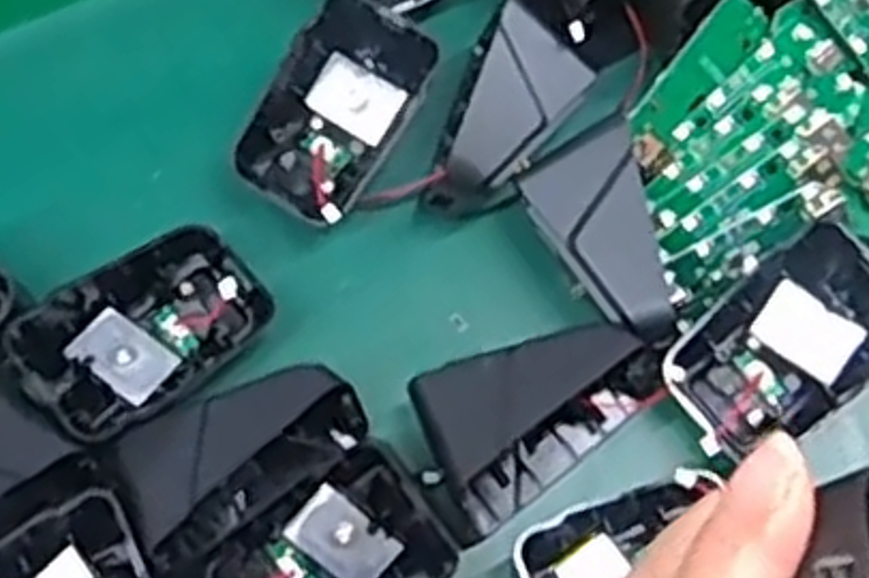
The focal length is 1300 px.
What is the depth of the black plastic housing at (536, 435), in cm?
37.3
